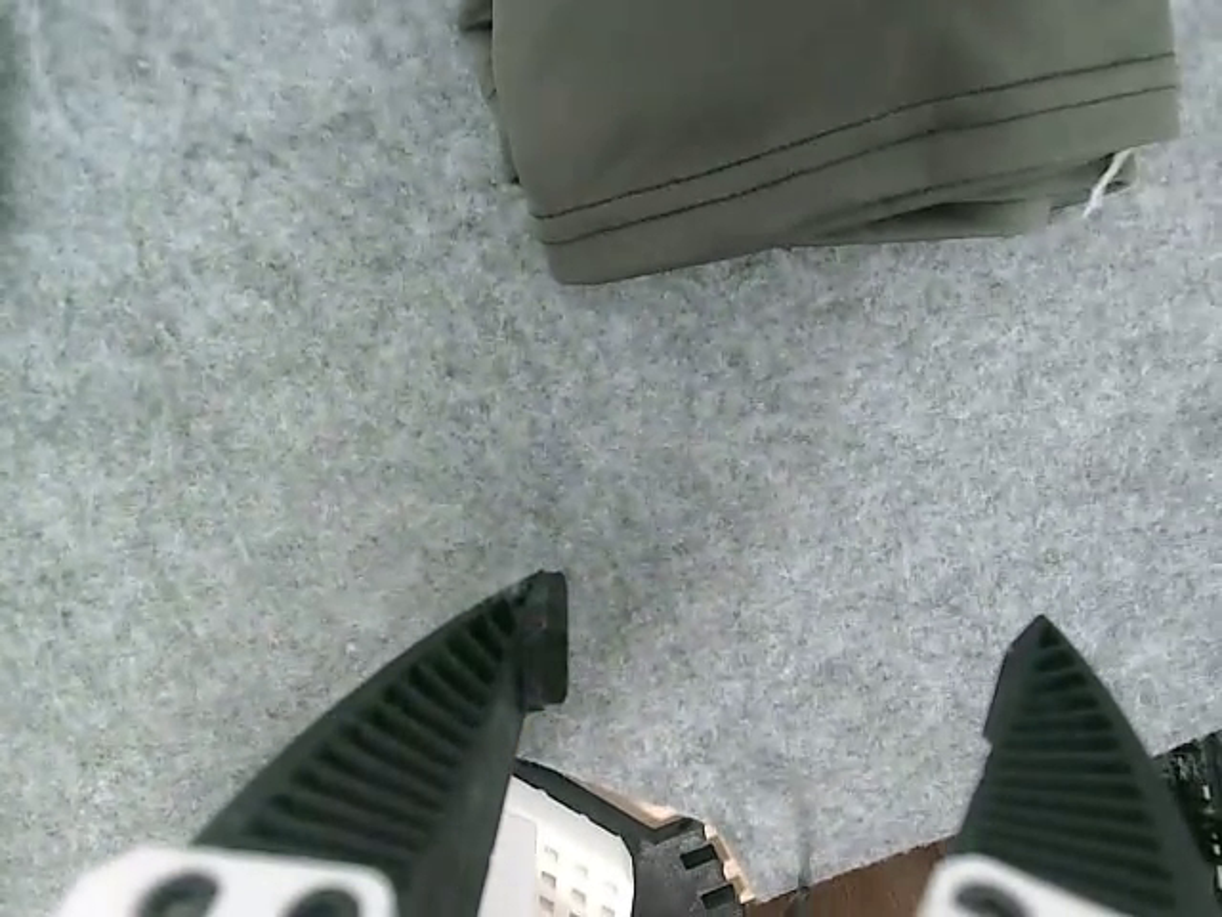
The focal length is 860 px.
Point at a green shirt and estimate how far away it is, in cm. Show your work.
Pixel: (820, 107)
Endpoints: (503, 142), (1156, 142)
Span in the image = 1156 − 503 = 653 px
Real span ≈ 14.0 cm
Distance from the camera = focal length × real span / span in the image = 860 × 14.0 / 653 = 18.4 cm
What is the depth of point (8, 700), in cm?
25.3
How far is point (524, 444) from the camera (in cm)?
23.7
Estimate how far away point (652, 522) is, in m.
0.244
